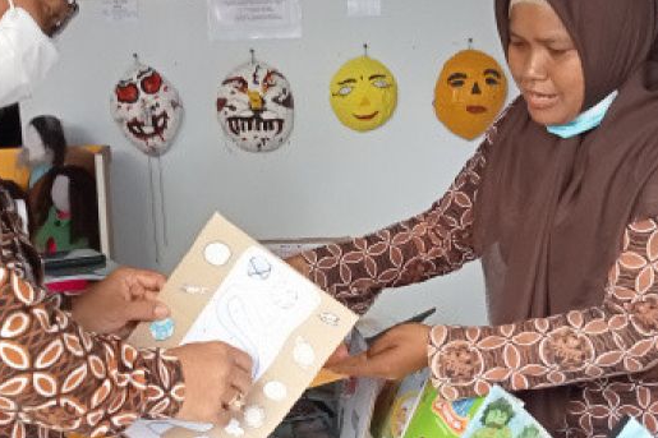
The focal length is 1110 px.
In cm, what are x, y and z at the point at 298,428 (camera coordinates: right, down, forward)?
(-6, 43, 227)

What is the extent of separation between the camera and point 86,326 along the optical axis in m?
1.73

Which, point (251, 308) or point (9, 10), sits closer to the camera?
point (9, 10)

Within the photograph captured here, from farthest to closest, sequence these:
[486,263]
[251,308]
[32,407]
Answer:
[486,263], [251,308], [32,407]

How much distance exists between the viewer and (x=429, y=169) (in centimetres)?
355

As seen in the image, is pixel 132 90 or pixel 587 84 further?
pixel 132 90

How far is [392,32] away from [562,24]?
1.84 meters

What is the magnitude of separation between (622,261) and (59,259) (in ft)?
5.79

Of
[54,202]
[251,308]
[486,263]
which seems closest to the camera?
[251,308]

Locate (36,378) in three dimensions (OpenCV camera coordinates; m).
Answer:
(-0.33, 0.18, 1.22)

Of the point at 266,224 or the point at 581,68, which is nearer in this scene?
the point at 581,68

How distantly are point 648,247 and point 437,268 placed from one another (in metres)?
0.65

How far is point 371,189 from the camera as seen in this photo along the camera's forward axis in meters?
3.54

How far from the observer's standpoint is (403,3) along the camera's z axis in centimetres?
346

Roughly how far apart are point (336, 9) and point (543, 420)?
6.50 ft

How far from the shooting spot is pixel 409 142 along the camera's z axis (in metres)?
3.53

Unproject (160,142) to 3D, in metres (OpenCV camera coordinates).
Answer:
(-0.52, -0.24, 3.44)

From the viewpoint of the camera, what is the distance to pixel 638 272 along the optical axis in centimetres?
153

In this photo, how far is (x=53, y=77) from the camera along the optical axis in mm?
3395

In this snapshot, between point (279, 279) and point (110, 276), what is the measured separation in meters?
0.30

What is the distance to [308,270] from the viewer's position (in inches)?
81.3

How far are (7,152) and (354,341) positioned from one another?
1581 millimetres

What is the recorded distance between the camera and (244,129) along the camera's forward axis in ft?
11.4
